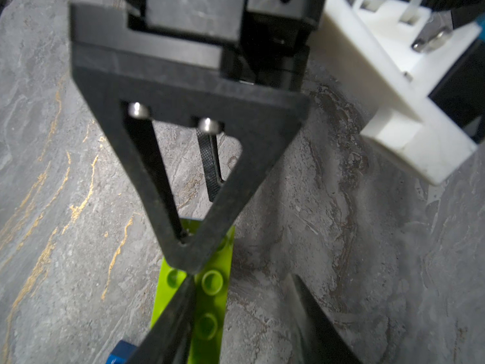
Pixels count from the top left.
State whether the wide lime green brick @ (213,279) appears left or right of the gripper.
Left
